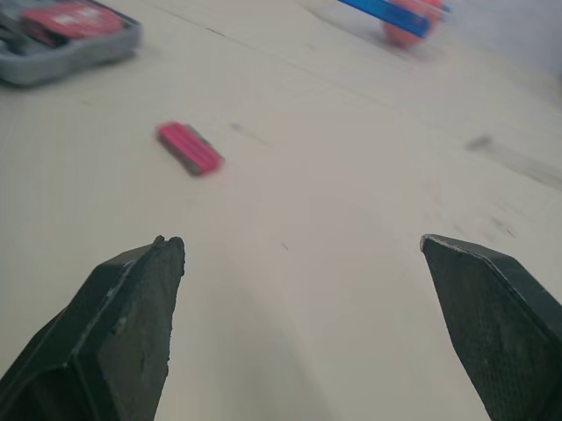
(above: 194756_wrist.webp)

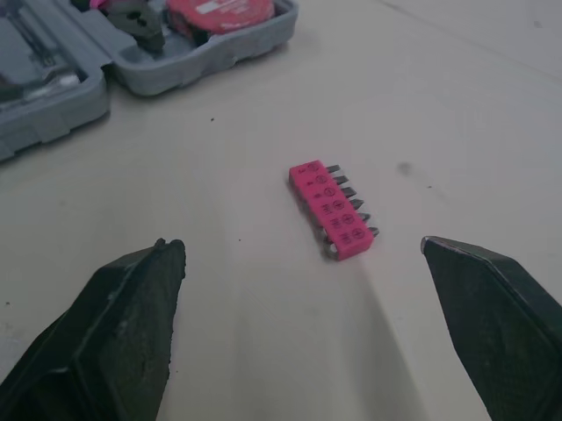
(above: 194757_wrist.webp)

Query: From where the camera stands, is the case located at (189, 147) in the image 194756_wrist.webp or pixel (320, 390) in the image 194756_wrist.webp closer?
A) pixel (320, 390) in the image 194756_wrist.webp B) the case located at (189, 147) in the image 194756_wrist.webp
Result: A)
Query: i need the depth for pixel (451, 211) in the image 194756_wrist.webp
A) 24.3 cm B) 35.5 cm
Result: A)
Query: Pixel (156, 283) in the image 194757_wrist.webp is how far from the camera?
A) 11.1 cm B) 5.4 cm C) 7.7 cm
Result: C)
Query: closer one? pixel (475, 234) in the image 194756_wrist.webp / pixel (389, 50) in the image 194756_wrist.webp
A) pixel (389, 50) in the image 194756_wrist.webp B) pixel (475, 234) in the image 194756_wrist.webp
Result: B)
